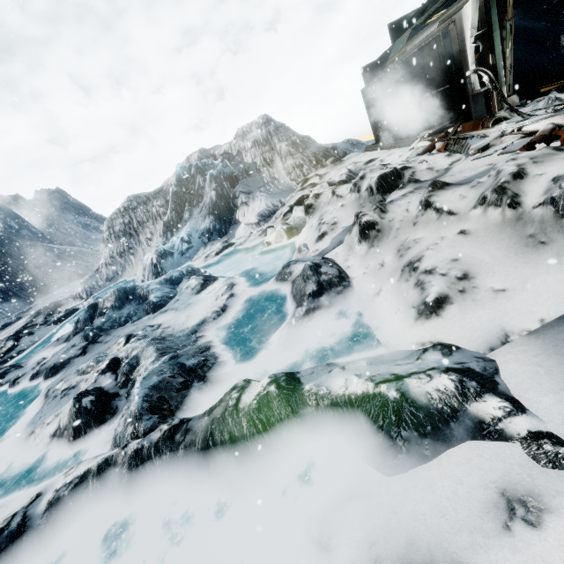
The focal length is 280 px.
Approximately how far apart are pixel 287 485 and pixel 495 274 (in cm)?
351

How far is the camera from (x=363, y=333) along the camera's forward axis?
4566 millimetres

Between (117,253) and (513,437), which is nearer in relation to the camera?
(513,437)

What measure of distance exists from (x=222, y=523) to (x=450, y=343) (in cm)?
324

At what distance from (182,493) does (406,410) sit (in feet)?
9.38

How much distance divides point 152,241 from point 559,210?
23076 mm

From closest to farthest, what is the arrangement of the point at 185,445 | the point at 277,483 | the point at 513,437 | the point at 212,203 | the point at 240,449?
the point at 513,437, the point at 277,483, the point at 240,449, the point at 185,445, the point at 212,203

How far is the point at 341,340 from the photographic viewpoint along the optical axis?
4656mm

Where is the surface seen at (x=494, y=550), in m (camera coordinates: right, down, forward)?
(1.38, 1.74, 1.83)

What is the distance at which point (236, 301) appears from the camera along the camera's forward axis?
758 cm

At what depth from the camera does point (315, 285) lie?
5.75 meters

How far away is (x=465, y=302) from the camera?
3.52 m

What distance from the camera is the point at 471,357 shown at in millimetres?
3018

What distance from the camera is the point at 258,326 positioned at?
6.50m

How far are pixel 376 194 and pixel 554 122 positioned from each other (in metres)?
3.53

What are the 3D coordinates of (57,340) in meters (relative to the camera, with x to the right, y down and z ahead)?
(-9.74, 2.54, 12.24)

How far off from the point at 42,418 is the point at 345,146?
22.1 metres

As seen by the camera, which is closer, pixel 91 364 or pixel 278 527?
pixel 278 527

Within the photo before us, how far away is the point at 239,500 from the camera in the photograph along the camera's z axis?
3.08m

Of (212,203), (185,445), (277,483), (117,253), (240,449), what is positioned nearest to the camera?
(277,483)

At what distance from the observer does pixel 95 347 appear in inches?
356

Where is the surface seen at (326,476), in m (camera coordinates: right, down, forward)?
(0.47, 2.05, 2.97)

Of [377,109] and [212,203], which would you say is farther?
[212,203]
